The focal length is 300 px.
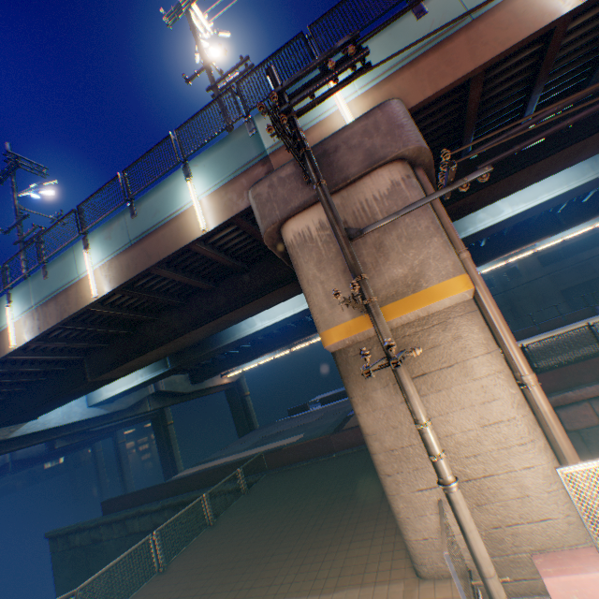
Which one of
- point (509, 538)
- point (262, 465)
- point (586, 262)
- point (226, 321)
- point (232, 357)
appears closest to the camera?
point (509, 538)

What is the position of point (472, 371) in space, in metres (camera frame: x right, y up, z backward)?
(3.20, -1.33, -5.56)

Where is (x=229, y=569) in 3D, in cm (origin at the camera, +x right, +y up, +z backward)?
(-192, -744, -826)

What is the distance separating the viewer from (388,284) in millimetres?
6223

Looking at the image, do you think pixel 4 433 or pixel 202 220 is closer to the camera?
pixel 202 220

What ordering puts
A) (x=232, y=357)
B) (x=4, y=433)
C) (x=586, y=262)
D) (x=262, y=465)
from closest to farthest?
(x=262, y=465), (x=4, y=433), (x=232, y=357), (x=586, y=262)

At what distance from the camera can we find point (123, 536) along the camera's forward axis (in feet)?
65.1

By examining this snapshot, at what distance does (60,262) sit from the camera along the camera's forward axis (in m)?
11.6

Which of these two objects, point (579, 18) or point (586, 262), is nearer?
point (579, 18)

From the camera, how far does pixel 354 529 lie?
26.1ft

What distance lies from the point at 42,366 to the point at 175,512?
11.6m

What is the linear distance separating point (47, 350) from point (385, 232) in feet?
52.9

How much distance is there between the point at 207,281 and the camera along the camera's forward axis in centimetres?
1263

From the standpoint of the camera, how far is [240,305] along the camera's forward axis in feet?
40.9

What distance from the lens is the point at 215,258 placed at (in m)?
10.7

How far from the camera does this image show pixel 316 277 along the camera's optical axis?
6.84 metres

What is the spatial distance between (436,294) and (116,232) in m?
10.6

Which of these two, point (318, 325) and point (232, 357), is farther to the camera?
point (232, 357)

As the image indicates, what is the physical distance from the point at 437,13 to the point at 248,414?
42.6 metres

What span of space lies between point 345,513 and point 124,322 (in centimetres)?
1195

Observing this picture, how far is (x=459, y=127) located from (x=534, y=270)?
135 feet

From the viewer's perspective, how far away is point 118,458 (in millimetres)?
58000

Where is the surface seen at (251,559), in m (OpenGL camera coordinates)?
(-1.35, -7.26, -8.38)
